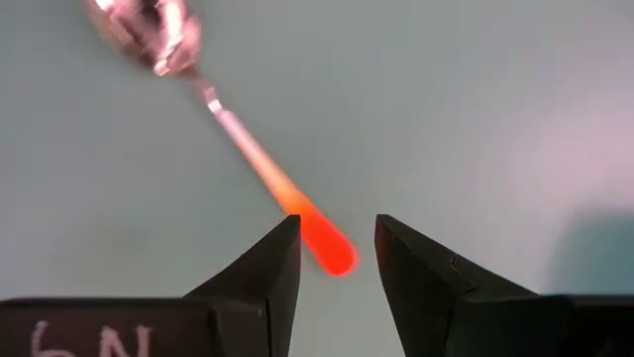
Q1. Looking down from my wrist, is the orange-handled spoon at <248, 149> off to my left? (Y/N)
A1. Y.

